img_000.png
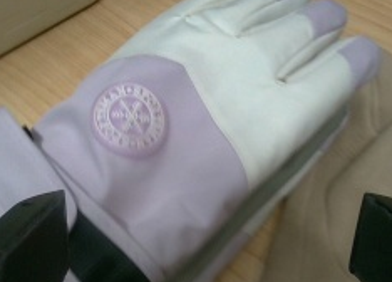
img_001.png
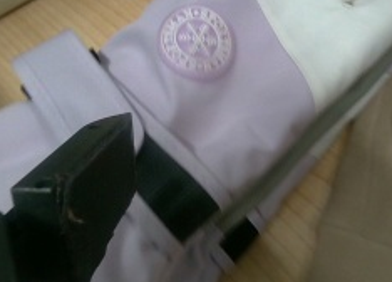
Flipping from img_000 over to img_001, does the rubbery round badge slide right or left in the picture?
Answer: Right.
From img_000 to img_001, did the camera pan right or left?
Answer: Left.
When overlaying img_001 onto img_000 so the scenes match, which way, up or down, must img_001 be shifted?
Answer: Down.
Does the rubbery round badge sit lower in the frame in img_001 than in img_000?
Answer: No.
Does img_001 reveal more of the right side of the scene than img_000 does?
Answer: No.
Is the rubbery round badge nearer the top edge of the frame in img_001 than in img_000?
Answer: Yes.
